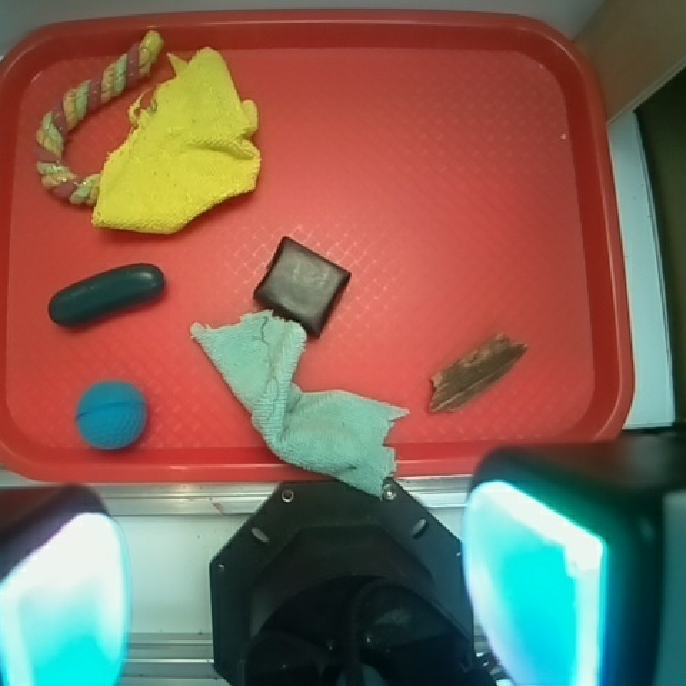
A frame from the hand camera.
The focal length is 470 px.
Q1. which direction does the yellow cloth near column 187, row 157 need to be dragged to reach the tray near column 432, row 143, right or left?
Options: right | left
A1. right

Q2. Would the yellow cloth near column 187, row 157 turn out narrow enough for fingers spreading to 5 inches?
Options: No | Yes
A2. Yes

